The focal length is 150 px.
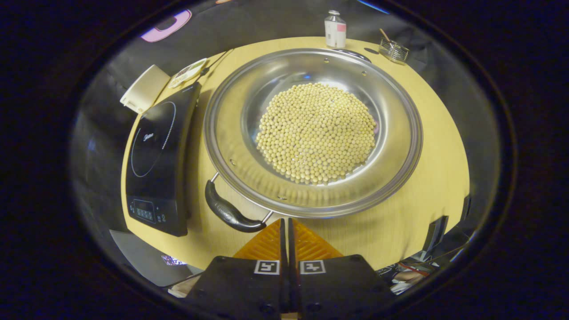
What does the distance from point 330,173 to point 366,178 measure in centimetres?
4.9

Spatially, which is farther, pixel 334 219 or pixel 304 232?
pixel 334 219

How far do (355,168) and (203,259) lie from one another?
0.321 metres

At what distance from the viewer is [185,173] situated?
0.226m

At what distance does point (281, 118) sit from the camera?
0.217 m

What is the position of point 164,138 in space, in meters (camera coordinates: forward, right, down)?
(0.202, -0.238, -0.058)

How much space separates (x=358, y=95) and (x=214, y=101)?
0.781 ft

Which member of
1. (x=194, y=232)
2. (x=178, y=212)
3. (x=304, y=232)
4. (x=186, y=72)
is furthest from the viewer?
(x=186, y=72)

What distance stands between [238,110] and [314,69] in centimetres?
16.2

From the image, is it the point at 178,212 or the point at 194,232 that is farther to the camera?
the point at 194,232

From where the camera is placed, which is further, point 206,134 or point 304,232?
point 206,134

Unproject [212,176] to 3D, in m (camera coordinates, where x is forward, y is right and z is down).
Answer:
(0.214, -0.120, 0.024)

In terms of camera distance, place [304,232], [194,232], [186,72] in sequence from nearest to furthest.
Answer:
[304,232] → [194,232] → [186,72]

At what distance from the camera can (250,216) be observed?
192 millimetres

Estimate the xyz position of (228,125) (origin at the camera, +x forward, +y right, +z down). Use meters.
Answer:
(0.193, -0.083, -0.064)

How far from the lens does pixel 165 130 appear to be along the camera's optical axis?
207mm

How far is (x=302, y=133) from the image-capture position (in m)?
0.205

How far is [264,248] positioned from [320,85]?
27.8 centimetres

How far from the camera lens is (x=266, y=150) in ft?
0.679

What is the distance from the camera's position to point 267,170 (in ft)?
0.636

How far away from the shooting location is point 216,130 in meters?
0.175

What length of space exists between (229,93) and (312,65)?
158 mm

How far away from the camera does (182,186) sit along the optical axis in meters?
0.188
